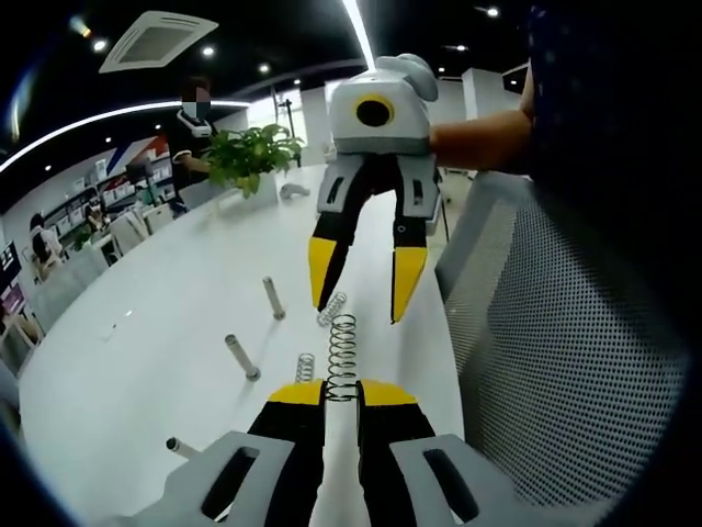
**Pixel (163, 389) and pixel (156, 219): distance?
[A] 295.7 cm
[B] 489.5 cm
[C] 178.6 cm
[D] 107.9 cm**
[A] 295.7 cm

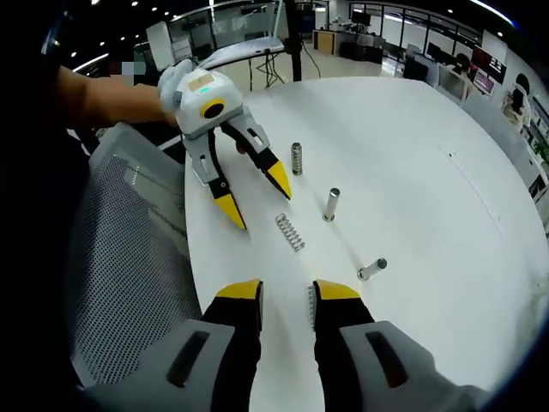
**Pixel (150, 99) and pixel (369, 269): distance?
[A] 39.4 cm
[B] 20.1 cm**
[A] 39.4 cm

